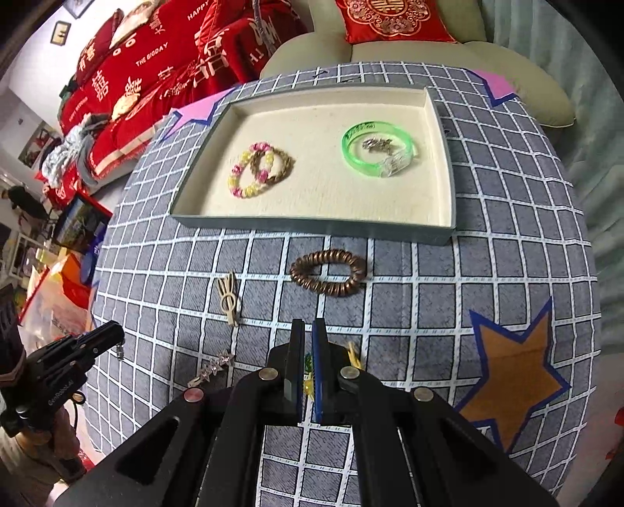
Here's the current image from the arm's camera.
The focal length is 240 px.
Q: Work out how far the surface at column 172, row 365 is from the camera's viewpoint. Measure in cm. Round it. Digits only.
A: 22
Q: what depth is the surface at column 264, row 140 at
Measure in cm. Round it. Digits only.
A: 29
Q: At what distance from the camera does the surface at column 444, row 268 appear (cm)? Round it. Digits only.
A: 18
